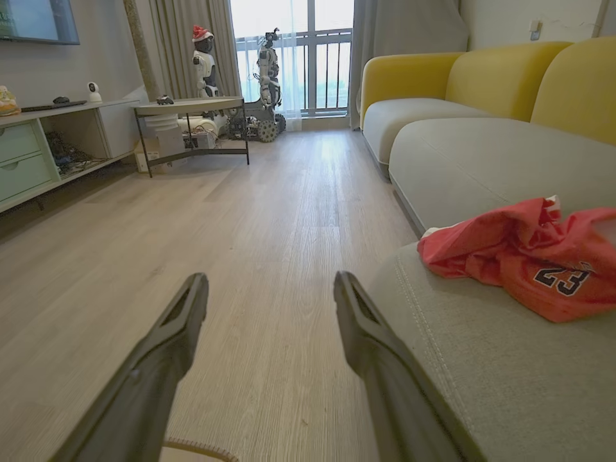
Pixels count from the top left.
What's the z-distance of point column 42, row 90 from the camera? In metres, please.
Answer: 1.85 metres
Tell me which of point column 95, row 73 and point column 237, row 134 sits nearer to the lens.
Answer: point column 95, row 73
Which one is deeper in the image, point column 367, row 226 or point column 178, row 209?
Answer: point column 178, row 209
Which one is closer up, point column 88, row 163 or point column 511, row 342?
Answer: point column 511, row 342
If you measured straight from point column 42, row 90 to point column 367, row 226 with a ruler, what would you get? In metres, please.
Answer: 2.22 metres
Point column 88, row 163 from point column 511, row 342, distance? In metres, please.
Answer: 2.31 metres
